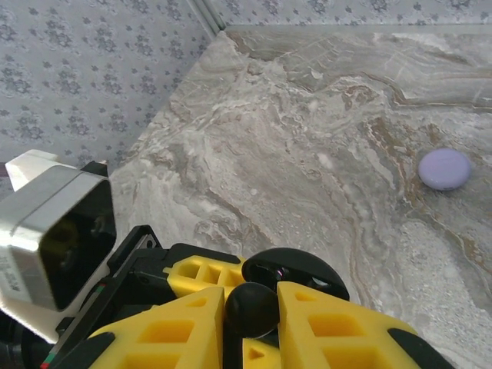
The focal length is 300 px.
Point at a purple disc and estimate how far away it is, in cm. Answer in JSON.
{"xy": [444, 169], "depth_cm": 33.0}
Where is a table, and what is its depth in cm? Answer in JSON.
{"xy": [307, 138], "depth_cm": 46.0}
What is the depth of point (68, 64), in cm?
57.1
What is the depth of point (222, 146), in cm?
54.0
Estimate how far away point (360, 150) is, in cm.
41.0
